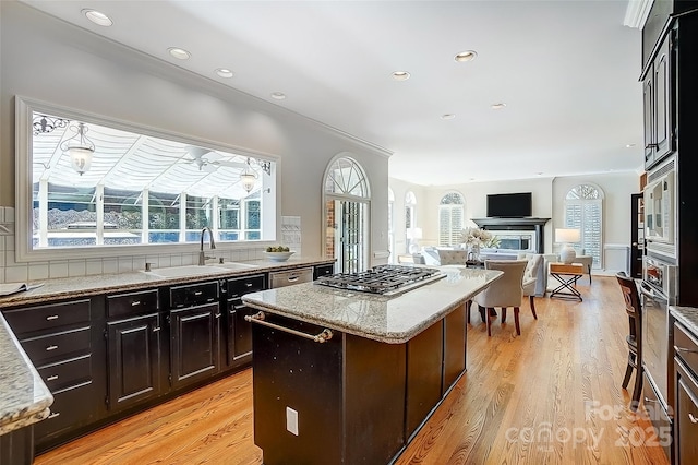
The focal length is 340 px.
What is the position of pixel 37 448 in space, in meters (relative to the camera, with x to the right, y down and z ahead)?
(-1.79, 1.24, 1.95)

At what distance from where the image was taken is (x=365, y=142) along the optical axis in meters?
5.55

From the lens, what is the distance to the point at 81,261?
99.3 inches

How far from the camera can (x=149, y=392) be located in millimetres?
2426

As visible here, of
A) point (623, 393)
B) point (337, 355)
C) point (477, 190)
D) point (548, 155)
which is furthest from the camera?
point (477, 190)

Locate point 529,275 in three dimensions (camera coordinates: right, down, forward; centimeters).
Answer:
(291, 69, 546)

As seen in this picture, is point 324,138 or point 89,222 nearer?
point 89,222

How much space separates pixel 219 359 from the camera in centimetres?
287

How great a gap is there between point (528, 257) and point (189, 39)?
256 inches

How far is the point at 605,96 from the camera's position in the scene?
3637 millimetres

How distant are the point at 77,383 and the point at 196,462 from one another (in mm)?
908

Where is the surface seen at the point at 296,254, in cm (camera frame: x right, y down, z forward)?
(-68, 29, 433)

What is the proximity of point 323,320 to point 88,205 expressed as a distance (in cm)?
253

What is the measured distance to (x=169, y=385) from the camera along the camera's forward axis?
2537mm

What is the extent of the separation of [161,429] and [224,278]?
1.13 m

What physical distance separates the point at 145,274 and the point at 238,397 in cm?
122

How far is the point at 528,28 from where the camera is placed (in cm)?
241

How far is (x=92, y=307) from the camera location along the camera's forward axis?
2.14 meters

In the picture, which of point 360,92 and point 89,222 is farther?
point 360,92

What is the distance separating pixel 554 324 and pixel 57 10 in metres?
5.90

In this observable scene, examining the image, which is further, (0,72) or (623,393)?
(623,393)

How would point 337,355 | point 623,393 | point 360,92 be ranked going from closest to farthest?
point 337,355
point 623,393
point 360,92

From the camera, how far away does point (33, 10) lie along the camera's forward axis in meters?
2.24
